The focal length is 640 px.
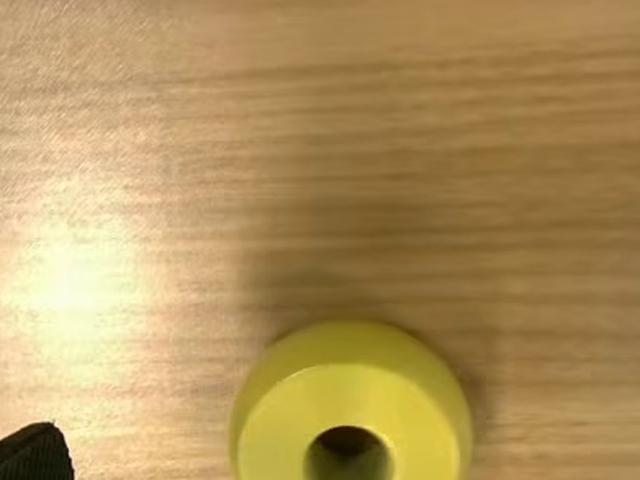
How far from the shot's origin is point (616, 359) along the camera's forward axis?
5.22 inches

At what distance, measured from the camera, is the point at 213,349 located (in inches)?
5.55

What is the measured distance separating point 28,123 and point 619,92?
119 millimetres

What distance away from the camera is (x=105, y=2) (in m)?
0.127

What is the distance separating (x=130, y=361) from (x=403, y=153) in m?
0.075

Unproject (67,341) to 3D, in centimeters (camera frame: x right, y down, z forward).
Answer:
(-5.5, 2.2, 14.4)

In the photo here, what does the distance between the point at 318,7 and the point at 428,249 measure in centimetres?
5.3

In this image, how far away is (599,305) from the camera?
0.428 feet

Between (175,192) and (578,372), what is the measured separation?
0.094 m

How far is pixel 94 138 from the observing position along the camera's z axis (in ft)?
0.437

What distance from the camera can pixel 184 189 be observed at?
0.134 m

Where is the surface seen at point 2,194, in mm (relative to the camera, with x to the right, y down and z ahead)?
(-66, -10, 138)

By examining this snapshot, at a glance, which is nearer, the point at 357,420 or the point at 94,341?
the point at 357,420

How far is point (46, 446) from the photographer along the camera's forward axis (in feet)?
0.307

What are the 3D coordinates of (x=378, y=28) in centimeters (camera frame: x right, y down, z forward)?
(1.2, -4.1, 12.3)

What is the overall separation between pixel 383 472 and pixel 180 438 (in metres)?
0.049

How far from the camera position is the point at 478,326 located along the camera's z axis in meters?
0.134

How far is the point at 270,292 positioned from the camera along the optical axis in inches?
5.38

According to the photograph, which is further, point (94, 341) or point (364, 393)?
point (94, 341)

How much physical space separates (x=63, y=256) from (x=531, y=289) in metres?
0.099
